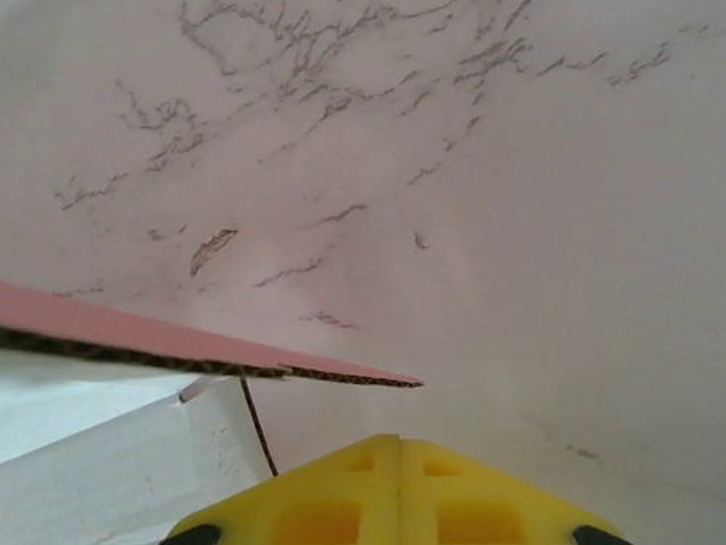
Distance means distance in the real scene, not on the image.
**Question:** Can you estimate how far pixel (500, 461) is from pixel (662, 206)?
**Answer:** Estimated: 0.050 m.

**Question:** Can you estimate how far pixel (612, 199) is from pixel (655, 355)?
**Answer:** Estimated: 0.027 m.

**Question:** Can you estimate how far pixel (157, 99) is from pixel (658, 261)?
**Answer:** Estimated: 0.119 m.

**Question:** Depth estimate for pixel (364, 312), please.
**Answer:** It's about 0.111 m away.

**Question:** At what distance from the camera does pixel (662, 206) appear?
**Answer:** 0.090 m.

